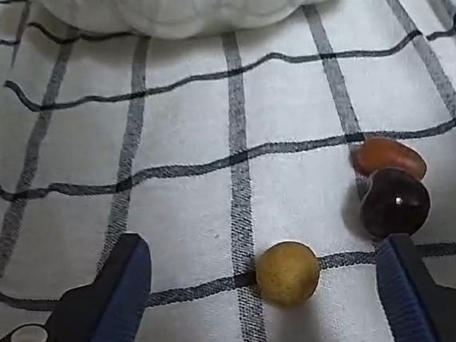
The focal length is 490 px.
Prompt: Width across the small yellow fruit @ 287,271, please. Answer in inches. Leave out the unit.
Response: 1

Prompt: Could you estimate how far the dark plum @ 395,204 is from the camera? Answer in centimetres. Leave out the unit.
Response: 18

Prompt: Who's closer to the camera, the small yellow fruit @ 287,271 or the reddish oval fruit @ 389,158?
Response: small yellow fruit

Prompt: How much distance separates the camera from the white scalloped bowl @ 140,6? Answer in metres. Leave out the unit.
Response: 0.22

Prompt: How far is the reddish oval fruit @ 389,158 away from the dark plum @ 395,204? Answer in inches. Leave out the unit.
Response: 1

